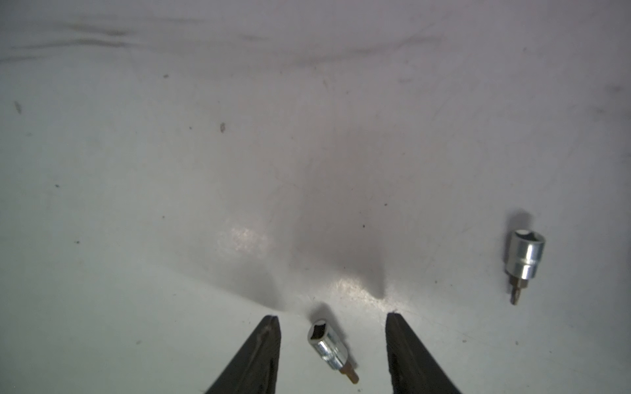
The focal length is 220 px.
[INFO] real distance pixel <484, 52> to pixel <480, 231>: 7 centimeters.
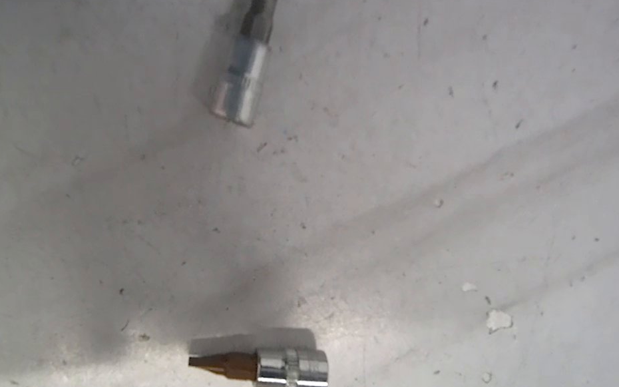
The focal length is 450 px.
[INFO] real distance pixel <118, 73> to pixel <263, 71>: 3 centimeters.
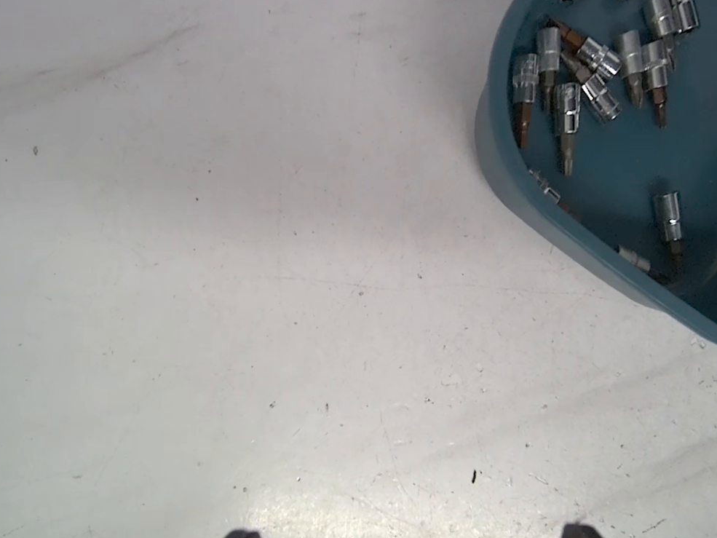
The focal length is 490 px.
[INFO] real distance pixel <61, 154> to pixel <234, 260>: 8 centimeters.
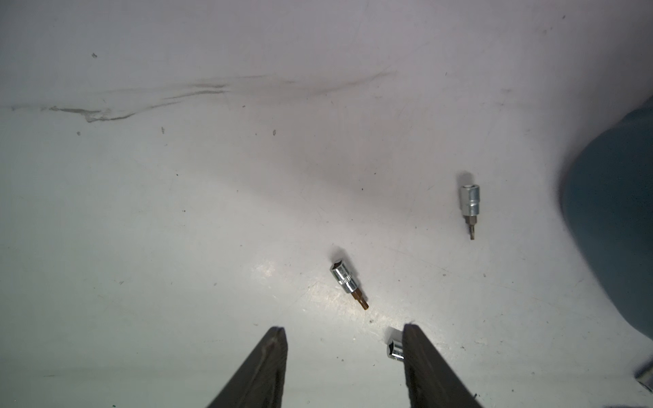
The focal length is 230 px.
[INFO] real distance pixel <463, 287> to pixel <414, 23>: 16 centimeters.
